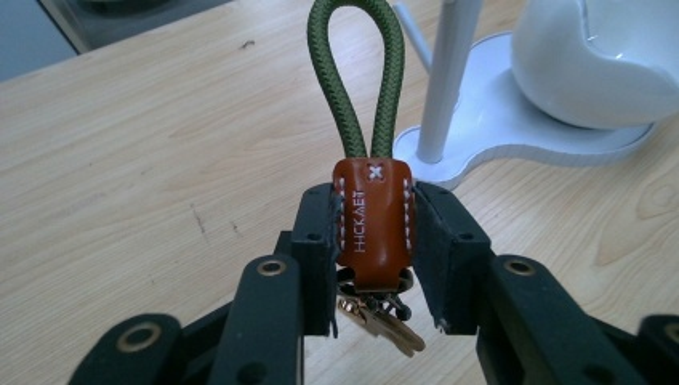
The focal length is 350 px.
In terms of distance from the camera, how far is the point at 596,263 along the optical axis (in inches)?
8.92

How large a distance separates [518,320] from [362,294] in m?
0.046

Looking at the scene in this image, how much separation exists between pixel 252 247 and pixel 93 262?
11.0cm

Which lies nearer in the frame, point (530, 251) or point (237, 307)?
point (237, 307)

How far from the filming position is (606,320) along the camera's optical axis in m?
0.207

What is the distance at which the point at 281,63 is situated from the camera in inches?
14.12

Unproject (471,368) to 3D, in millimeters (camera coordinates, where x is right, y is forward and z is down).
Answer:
(74, 194, 99)

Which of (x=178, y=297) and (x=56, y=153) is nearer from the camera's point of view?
(x=178, y=297)

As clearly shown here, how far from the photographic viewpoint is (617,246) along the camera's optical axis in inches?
9.17

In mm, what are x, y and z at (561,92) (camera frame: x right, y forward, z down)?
(153, 239, -70)

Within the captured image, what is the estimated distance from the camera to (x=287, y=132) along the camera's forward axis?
0.302 m

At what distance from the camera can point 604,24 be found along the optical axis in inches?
11.13

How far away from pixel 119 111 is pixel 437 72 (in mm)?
294

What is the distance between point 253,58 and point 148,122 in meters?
0.125

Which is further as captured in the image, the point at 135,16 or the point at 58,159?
the point at 135,16

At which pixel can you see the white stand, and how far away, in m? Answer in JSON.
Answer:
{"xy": [513, 121], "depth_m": 0.284}

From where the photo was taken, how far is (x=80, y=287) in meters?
0.229

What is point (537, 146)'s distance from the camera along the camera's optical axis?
267 mm
